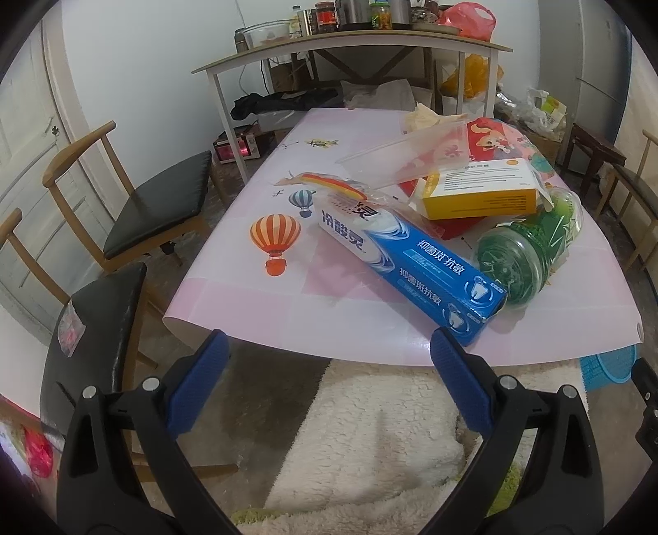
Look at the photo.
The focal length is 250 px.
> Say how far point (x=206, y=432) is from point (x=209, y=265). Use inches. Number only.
22.7
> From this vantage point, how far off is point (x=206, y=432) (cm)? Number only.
52.5
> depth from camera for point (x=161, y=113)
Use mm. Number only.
1069
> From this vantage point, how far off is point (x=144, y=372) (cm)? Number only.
65.1
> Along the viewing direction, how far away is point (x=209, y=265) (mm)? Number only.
268
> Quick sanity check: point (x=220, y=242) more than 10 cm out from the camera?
yes
